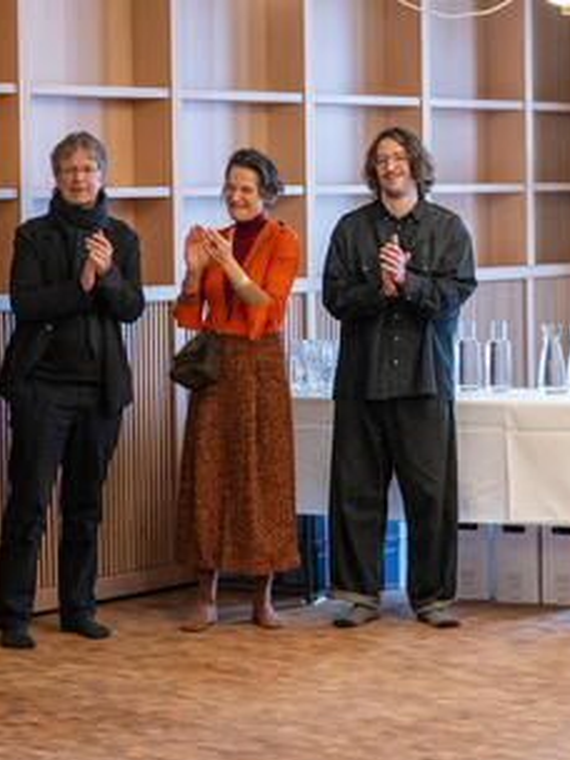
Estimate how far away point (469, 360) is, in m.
8.01
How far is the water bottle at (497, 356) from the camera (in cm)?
791.0
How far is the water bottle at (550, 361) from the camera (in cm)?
784.0
